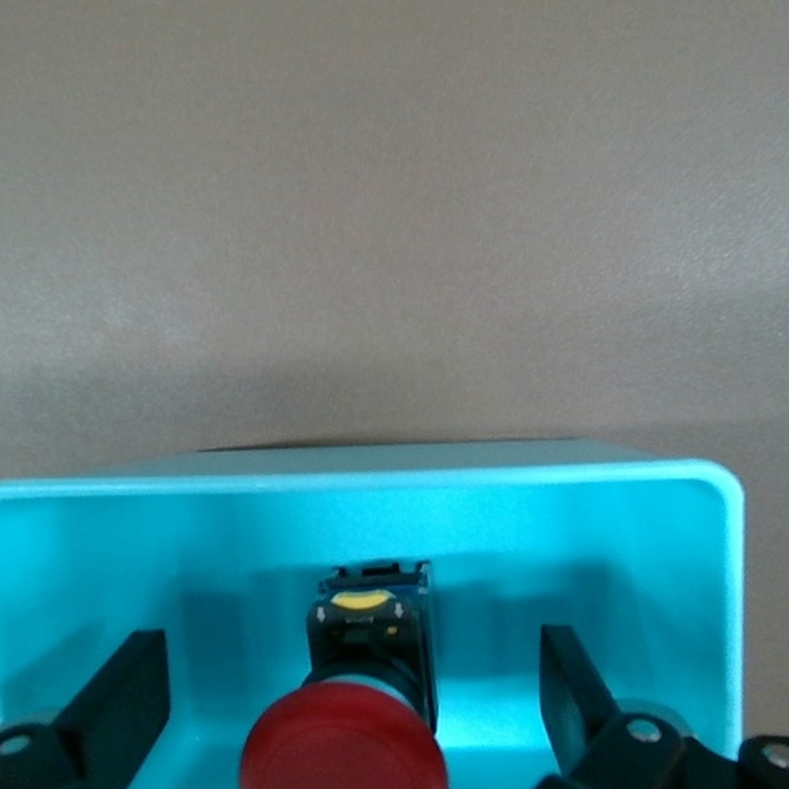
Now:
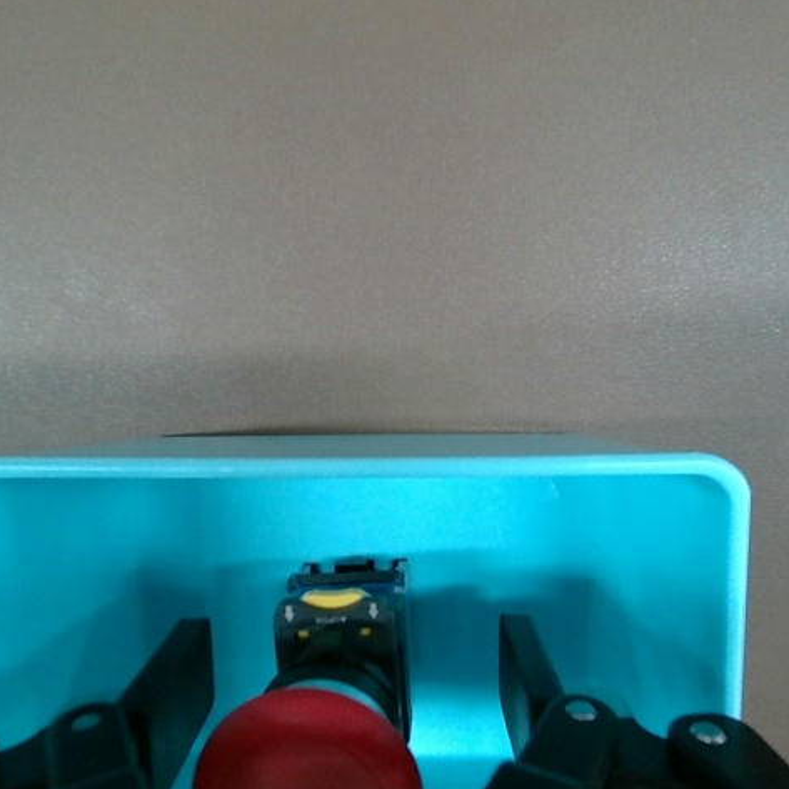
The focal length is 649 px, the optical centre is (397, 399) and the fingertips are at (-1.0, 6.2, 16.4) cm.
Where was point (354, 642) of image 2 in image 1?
[381, 640]
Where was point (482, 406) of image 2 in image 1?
[498, 415]
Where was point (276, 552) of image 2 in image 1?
[307, 558]
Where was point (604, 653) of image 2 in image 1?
[620, 645]
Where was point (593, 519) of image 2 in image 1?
[605, 521]
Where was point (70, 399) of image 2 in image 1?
[112, 419]
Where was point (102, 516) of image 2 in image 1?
[146, 528]
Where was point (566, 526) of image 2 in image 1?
[579, 528]
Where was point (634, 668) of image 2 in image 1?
[647, 657]
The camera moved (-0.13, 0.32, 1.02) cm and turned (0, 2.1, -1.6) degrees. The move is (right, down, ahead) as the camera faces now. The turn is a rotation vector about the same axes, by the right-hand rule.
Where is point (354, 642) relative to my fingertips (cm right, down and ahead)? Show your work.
Same point in image 1: (381, 640)
Lens distortion: small
Corrected for the turn = (381, 640) rotated by (0, -2.1, 1.6) degrees = (350, 640)
Shift in x = 350 - 354 = -4 px, too small to triangulate
Depth by eye ≈ 13.4 cm
Right of the camera = (x - centre x) × depth / focal length = (354 - 397) × 13.4 / 649 = -0.9 cm
Down from the camera = (y - centre y) × depth / focal length = (642 - 399) × 13.4 / 649 = 5.0 cm
Offset = (right, down, depth) - fingertips = (-0.9, 5.0, 13.4) - (-1.0, 6.2, 16.4) = (0.1, -1.2, -3.0) cm
Is that point where the fingertips would close? maybe
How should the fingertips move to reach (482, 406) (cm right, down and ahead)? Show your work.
Same point in image 1: (498, 415)
Lens distortion: small
Corrected for the turn = (498, 415) rotated by (0, -2.1, 1.6) degrees = (473, 417)
Shift in y = 417 - 406 = 11 px
Pixels from centre = 417 - 399 = 18 px
Depth = (focal length × move down - pixels from centre × move ahead) / shift = (649 × 0.32 - 18 × 1.02) / 11 = (207.68 - 18.36) / 11 = 189.32 / 11 = 17.2 cm
Right of the camera = (x - centre x) × depth / focal length = (482 - 397) × 17.2 / 649 = 2.3 cm
Down from the camera = (y - centre y) × depth / focal length = (406 - 399) × 17.2 / 649 = 0.2 cm
Offset = (right, down, depth) - fingertips = (2.3, 0.2, 17.2) - (-1.0, 6.2, 16.4) = (3.3, -6.0, 0.8) cm
Is that point where the fingertips would close? no
